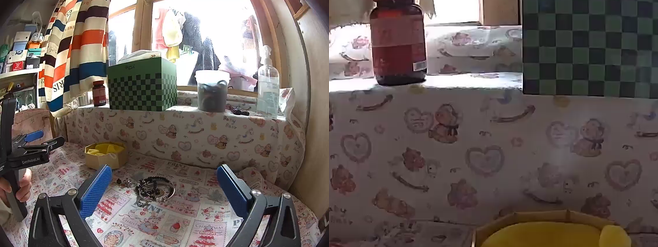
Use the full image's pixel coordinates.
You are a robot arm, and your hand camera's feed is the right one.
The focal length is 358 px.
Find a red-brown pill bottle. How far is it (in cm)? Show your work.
Pixel: (399, 36)
Opposite edges: (370, 37), (425, 33)
Span in pixels = √((425 - 370)² + (37 - 33)²) = 55 px
True span ≈ 5.6 cm
Distance from the camera = focal length × true span / span in pixels = 358 × 5.6 / 55 = 36.5 cm
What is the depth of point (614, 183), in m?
0.321
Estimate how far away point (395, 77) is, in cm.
35.0
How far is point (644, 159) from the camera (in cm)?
30.8
